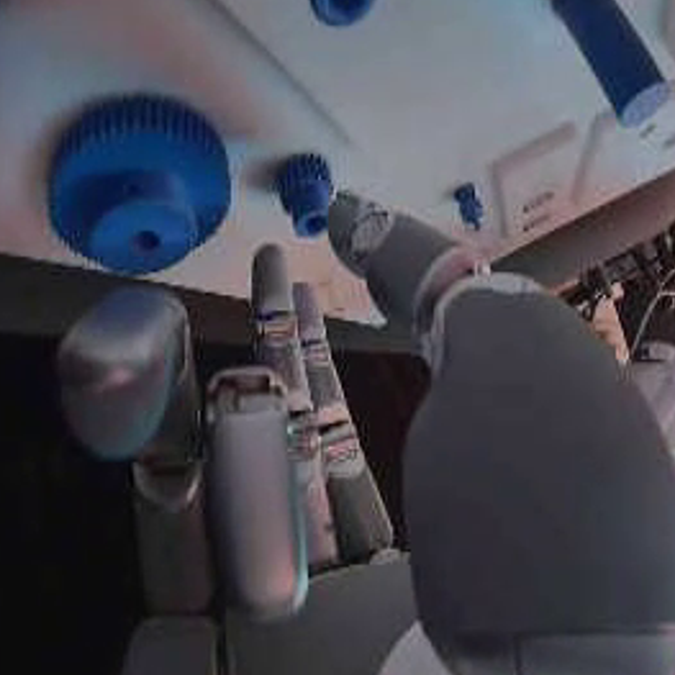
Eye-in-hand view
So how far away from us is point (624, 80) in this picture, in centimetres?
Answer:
6.6 cm
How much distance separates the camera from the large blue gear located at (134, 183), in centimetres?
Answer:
9.0 cm
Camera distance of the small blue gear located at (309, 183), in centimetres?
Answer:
13.0 cm
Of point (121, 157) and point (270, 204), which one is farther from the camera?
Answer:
Point (270, 204)
